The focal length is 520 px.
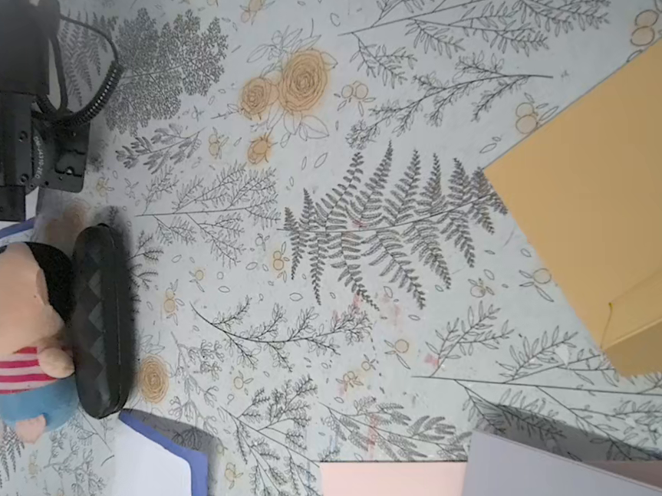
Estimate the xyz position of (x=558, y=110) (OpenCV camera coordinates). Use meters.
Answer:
(0.119, -0.068, 0.309)

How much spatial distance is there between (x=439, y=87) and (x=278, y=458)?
0.857 ft

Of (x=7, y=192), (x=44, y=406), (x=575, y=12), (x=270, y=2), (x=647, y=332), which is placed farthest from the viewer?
(x=44, y=406)

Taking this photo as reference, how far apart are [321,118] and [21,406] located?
352mm

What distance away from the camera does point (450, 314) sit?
0.327m

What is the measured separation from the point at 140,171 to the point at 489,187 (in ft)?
0.978

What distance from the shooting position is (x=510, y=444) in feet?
0.954

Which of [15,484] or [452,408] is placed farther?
[15,484]

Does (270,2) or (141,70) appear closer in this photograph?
(270,2)

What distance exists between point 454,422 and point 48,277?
35.9 centimetres

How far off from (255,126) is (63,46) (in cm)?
27.5

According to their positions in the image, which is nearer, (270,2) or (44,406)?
(270,2)

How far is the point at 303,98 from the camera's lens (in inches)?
15.05

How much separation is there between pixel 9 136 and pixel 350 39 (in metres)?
0.241

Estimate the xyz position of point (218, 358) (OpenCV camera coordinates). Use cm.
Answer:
(-9.3, 8.4, 40.3)

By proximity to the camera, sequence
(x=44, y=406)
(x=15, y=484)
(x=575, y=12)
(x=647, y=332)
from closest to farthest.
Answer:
(x=647, y=332)
(x=575, y=12)
(x=44, y=406)
(x=15, y=484)

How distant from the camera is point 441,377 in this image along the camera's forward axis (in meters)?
0.327

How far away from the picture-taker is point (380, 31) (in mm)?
358

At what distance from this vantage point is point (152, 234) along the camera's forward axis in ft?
1.455

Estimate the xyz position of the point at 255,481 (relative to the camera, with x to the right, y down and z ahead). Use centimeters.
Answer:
(-6.0, 16.7, 38.1)

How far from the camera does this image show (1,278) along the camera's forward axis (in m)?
0.415

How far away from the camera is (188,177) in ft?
1.405

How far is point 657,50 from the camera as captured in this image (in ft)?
0.955
